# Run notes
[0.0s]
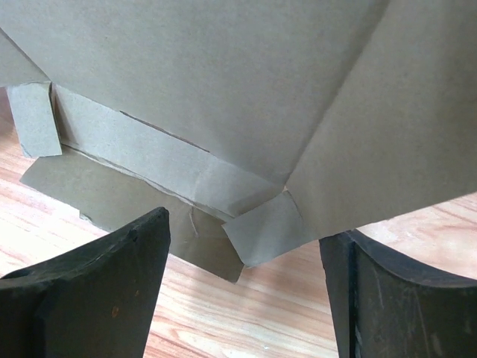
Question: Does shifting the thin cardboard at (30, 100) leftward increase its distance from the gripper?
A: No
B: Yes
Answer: B

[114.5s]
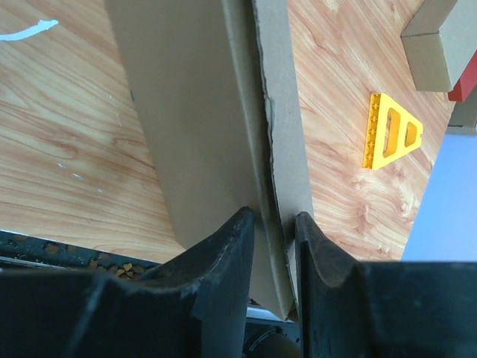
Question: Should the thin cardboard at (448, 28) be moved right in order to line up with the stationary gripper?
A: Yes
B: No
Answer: B

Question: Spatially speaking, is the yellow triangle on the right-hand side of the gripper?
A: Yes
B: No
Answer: A

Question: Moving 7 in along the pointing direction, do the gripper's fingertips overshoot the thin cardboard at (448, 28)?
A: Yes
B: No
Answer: B

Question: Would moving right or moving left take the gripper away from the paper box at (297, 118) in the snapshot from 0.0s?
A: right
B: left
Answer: B

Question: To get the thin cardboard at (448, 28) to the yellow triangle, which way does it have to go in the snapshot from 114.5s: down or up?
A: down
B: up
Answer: A

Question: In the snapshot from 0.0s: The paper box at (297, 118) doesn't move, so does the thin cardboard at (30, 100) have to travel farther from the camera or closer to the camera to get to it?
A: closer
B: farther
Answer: A

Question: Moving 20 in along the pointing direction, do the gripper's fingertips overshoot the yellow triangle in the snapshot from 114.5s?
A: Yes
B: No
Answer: A

